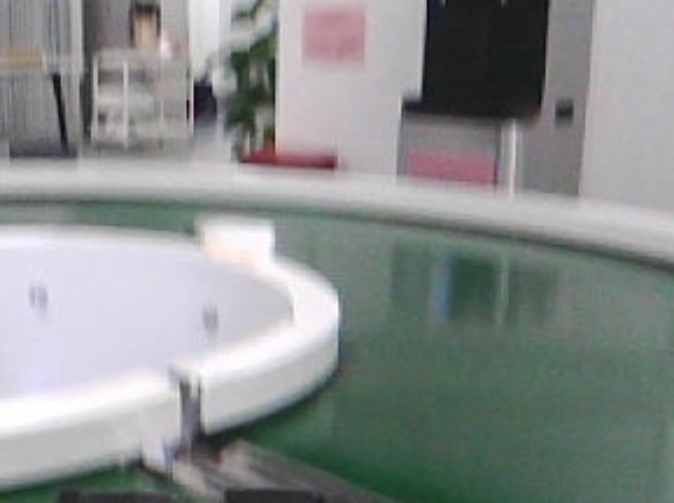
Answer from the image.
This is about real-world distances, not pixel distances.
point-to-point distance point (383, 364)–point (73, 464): 12 inches
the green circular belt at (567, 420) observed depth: 32 inches
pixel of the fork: not in frame
